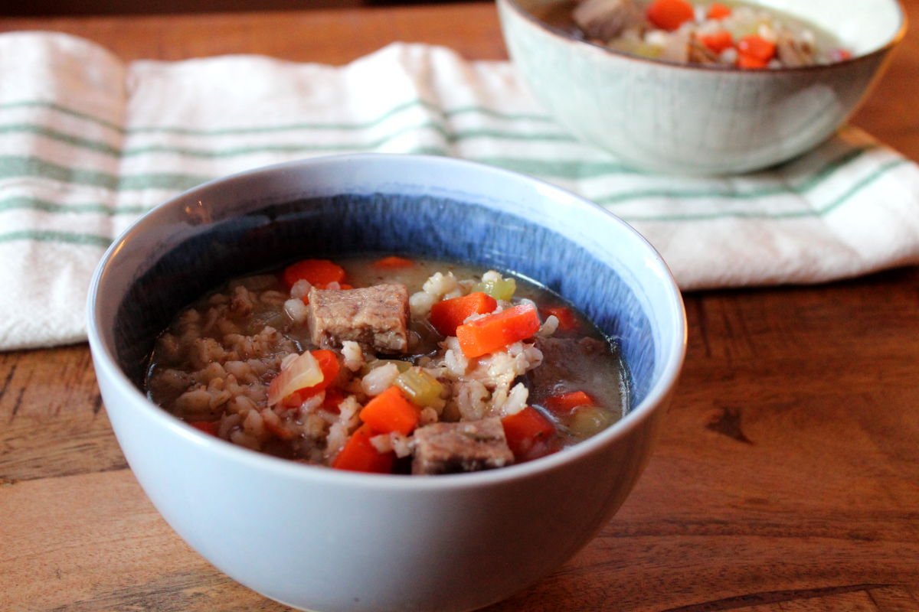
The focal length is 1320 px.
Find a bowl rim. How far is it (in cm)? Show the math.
Pixel: (394, 479)
Edge pixels: (91, 341), (684, 359)
Span in pixels = √((684 - 91)² + (359 - 341)²) = 593 px
Real span ≈ 13.7 cm
Distance from the camera = focal length · real span / span in pixels = 1320 · 13.7 / 593 = 30.5 cm
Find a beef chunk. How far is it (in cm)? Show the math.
Pixel: (460, 447)
Edge pixels: (414, 451), (506, 442)
Span in pixels = √((506 - 414)² + (451 - 442)²) = 92 px
Real span ≈ 2.3 cm
Distance from the camera = focal length · real span / span in pixels = 1320 · 2.3 / 92 = 33.0 cm
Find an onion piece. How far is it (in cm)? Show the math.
Pixel: (295, 377)
Edge pixels: (268, 397), (318, 362)
Span in pixels = √((318 - 268)² + (397 - 362)²) = 61 px
Real span ≈ 1.6 cm
Distance from the camera = focal length · real span / span in pixels = 1320 · 1.6 / 61 = 34.6 cm
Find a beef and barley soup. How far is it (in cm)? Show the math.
Pixel: (390, 365)
Edge pixels: (155, 358), (625, 376)
Span in pixels = √((625 - 155)² + (376 - 358)²) = 470 px
Real span ≈ 13.1 cm
Distance from the camera = focal length · real span / span in pixels = 1320 · 13.1 / 470 = 36.8 cm
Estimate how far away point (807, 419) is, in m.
0.43
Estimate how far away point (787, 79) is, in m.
0.51
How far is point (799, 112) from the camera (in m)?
0.53
